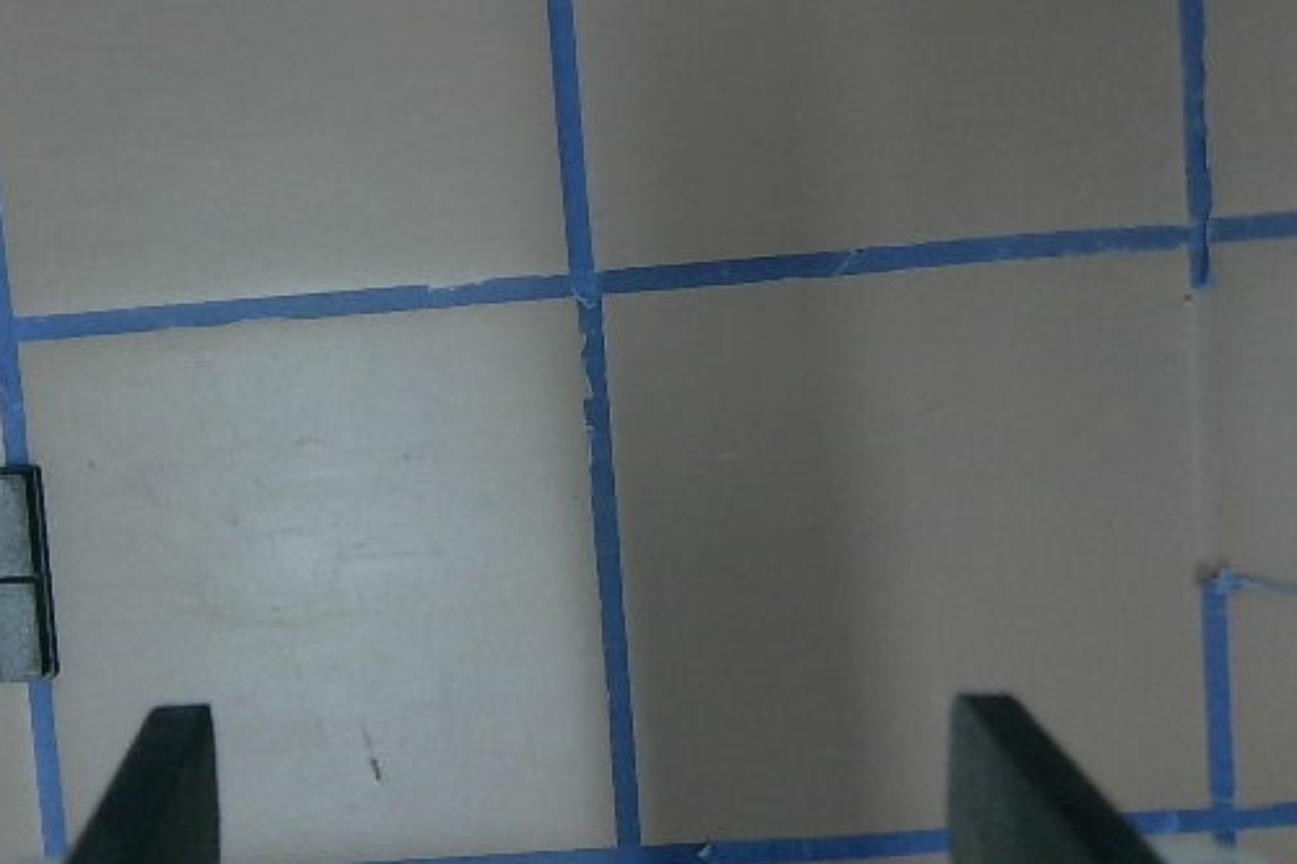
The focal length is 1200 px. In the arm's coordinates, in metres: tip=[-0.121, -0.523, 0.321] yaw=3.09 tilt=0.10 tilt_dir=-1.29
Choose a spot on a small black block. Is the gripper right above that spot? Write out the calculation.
Small black block: pixel (3, 572)
Where the gripper would land: (547, 420)
Gap right in the picture ≈ -0.223 m
Gap up in the picture ≈ -0.059 m
Picture right, in the arm's axes = (cos(yaw), sin(yaw)) = (cos(3.09), sin(3.09)) = (-0.999, 0.052)
Picture up, in the arm's axes = (-sin(yaw), cos(yaw)) = (-0.052, -0.999)
Move = gap right × picture right + gap up × picture up = -0.223 × (-0.999, 0.052) + (-0.059) × (-0.052, -0.999) = (0.226, 0.047) m
New position = tip + move = (-0.121, -0.523) + (0.226, 0.047) = (0.105, -0.476) m
Length of the move = √(0.226² + 0.047²) = 0.231 m
Lined up (within 0.02 m)? 0.231 ≥ 0.02, so no
